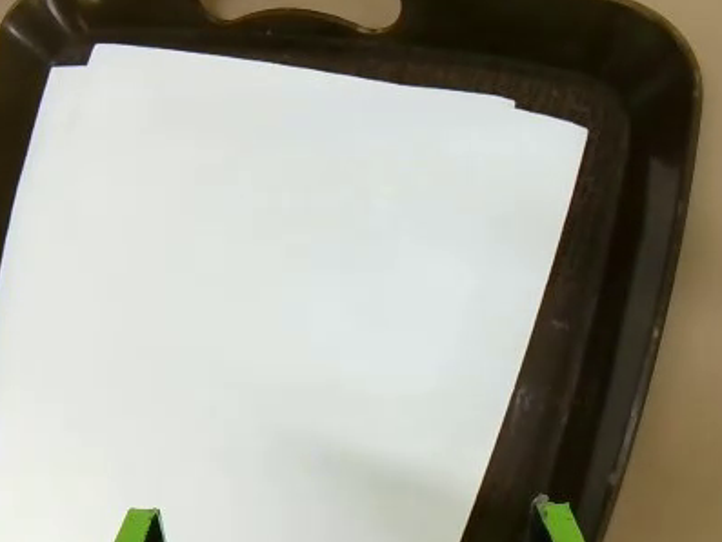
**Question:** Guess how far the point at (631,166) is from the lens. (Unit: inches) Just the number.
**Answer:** 7.8

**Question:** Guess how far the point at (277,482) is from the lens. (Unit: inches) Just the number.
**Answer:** 8.8

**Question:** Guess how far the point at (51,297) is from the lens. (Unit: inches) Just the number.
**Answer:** 10.4

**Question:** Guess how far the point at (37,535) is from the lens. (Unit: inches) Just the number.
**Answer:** 10.1

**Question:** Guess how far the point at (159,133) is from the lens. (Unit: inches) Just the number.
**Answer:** 10.0

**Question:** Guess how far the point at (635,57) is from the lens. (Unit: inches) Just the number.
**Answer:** 7.5

